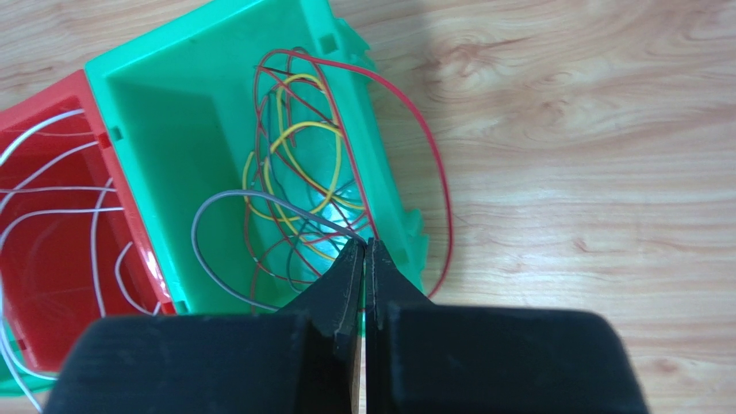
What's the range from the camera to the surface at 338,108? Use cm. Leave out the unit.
15.0
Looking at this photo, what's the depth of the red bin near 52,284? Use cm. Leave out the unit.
23.6
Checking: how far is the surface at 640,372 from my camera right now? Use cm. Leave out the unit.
21.2
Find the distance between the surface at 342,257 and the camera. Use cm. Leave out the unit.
11.9
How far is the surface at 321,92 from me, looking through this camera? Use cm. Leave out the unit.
22.0
